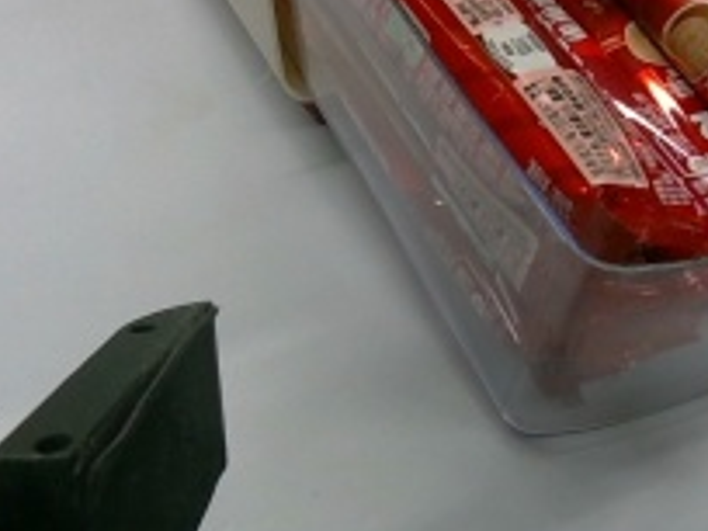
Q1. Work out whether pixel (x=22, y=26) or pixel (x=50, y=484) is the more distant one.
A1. pixel (x=22, y=26)

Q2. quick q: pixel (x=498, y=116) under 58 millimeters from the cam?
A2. Nope

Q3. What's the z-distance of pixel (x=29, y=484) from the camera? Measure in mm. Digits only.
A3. 66

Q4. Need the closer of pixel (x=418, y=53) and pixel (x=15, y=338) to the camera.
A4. pixel (x=418, y=53)

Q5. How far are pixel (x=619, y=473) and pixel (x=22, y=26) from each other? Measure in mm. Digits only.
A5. 238

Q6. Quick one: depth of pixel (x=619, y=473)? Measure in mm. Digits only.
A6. 134

